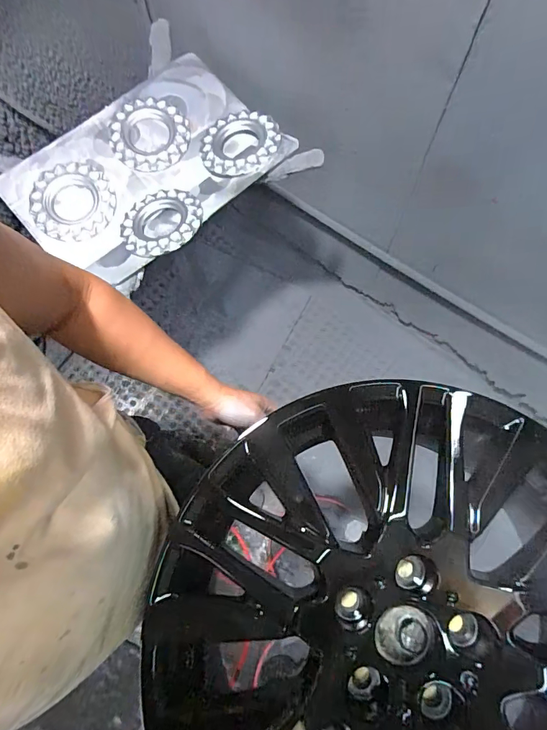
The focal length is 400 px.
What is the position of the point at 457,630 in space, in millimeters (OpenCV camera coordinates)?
(189, 273, 411)

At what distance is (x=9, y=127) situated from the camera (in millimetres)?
931

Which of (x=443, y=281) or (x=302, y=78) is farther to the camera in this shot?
(x=443, y=281)

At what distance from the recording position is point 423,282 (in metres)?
1.178

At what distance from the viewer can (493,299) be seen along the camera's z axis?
1.105 meters

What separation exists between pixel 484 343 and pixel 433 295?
0.284 meters

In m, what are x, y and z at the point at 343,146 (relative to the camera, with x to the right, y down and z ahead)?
(0.185, -0.582, 1.050)

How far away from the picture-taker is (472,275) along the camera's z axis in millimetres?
1094

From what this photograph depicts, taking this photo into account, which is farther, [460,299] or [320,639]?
[460,299]

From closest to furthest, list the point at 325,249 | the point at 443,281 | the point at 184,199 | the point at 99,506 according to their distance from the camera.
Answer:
the point at 99,506, the point at 184,199, the point at 443,281, the point at 325,249

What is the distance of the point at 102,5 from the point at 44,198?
0.632m

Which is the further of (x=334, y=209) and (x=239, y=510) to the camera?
(x=334, y=209)

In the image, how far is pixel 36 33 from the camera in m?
0.901

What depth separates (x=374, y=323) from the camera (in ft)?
4.866

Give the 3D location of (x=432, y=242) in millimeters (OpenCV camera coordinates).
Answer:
(431, -332, 1072)

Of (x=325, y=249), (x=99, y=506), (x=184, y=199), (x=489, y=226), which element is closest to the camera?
(x=99, y=506)

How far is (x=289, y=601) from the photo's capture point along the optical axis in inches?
14.71

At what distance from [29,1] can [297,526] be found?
1234 millimetres

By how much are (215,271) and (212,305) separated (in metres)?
0.149

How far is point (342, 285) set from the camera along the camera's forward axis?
1.504 m

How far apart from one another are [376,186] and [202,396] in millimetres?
831

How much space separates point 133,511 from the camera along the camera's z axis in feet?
1.286

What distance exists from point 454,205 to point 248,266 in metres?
0.810
